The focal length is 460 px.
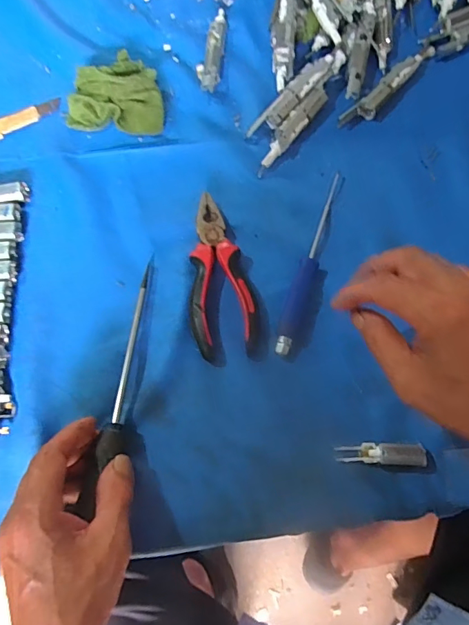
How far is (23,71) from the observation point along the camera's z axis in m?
0.509

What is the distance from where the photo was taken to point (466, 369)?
265 mm

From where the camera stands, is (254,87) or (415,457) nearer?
(415,457)

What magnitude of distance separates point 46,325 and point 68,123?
220 mm

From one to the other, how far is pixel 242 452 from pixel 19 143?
0.381m

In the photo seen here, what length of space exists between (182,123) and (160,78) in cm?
6.3

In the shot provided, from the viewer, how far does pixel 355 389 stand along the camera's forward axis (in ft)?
1.258

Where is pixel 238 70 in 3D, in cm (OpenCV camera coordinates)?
(0.5, -26.2, 50.2)

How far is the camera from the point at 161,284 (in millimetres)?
419

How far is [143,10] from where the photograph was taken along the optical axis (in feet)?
1.759

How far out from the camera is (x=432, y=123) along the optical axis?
473 millimetres

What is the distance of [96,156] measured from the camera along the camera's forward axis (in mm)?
468

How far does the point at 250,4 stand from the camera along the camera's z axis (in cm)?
53.5

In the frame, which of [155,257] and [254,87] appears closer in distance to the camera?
[155,257]

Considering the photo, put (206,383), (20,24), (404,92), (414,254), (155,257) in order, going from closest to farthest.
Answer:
(414,254), (206,383), (155,257), (404,92), (20,24)

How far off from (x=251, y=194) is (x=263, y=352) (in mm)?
158

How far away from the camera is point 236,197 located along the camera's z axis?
17.60 inches

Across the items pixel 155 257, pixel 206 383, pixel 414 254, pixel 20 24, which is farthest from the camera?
pixel 20 24

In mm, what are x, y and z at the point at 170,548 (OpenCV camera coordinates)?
(-48, 178, 350)

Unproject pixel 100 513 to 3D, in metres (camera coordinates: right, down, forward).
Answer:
(-0.090, 0.135, 0.311)

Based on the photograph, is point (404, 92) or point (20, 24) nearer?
point (404, 92)

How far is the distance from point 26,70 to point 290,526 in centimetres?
53.0

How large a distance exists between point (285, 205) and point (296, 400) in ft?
0.608
